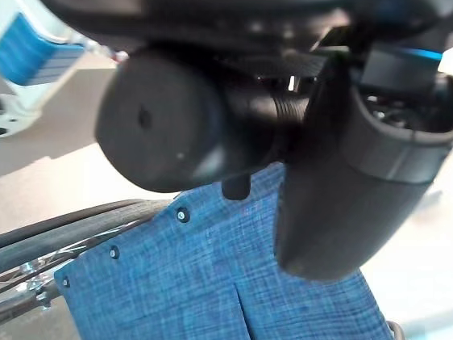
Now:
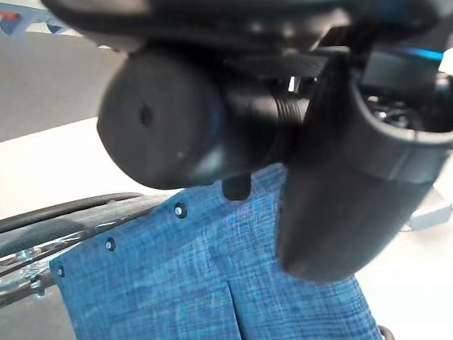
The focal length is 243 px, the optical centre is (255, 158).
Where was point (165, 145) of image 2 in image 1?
on the gripper
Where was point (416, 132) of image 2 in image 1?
on the gripper
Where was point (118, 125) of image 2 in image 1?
on the gripper
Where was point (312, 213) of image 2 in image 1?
on the gripper
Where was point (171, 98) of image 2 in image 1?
on the gripper
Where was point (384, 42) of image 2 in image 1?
on the gripper
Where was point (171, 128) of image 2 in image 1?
on the gripper
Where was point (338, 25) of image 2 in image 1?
on the gripper
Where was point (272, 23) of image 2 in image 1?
on the gripper
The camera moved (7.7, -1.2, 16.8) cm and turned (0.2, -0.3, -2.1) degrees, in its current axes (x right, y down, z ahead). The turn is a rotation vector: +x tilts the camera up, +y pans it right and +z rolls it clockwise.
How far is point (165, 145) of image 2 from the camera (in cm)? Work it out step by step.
Same point in image 1: it moves with the camera, so can't triangulate
Depth ≈ 5.2 cm
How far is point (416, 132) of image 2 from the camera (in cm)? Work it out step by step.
Same point in image 1: it moves with the camera, so can't triangulate
Depth ≈ 5.1 cm
